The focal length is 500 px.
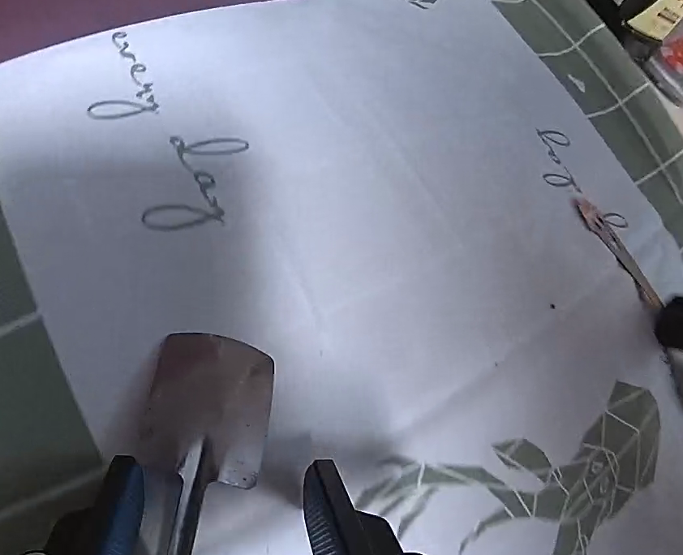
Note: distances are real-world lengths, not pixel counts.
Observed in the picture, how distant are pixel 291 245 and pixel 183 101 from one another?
68mm

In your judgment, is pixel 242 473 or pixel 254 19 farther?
pixel 254 19

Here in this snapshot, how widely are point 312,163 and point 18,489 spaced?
5.51 inches

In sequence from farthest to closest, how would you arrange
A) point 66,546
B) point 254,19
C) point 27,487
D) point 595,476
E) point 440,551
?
point 254,19
point 595,476
point 440,551
point 27,487
point 66,546

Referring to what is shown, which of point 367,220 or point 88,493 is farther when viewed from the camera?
point 367,220

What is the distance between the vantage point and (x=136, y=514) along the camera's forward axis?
0.330ft

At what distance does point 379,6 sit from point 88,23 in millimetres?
144

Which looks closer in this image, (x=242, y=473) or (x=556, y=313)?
(x=242, y=473)

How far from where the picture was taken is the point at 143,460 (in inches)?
4.47

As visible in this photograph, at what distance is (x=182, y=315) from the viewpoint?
0.445 feet

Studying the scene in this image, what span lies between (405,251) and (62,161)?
0.119m

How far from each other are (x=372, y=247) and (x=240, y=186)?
1.89 inches

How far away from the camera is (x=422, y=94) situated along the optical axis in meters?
0.213

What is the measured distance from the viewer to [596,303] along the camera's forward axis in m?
0.201

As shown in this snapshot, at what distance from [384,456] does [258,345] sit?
0.162ft

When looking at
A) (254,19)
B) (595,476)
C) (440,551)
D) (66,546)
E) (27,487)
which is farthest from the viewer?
(254,19)

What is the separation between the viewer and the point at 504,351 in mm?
171

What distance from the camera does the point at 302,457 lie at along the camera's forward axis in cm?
13.1

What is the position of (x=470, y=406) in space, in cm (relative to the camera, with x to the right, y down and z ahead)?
(4.4, 4.0, 15.7)

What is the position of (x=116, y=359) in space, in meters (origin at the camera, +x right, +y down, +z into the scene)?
(-0.060, 0.022, 0.123)

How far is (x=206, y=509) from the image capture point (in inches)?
4.55

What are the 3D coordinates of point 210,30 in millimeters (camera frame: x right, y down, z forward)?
(-49, -105, 187)

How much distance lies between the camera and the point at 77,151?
5.71 inches
